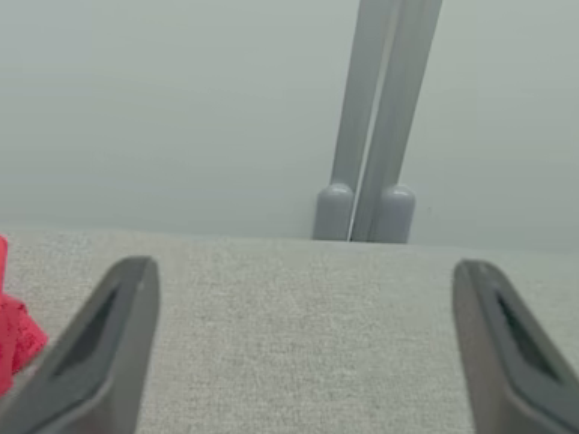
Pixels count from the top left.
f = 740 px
measured depth of pixel 182,144:
753 millimeters
Euclidean pixel 357,83–pixel 182,144:
187 millimeters
depth at pixel 357,83:
744 millimeters
pixel 549,395 depth (from camera):
78 millimeters
line length pixel 278,53 to pixel 376,77:
103 millimeters
